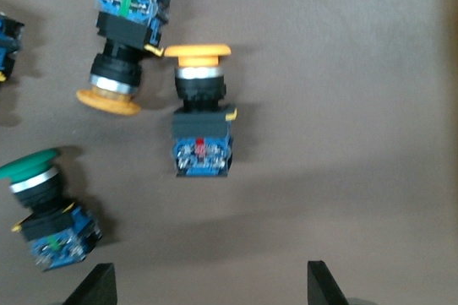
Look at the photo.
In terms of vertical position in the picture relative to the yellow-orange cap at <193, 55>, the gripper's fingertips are further down.
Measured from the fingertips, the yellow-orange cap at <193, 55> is 114 millimetres away.
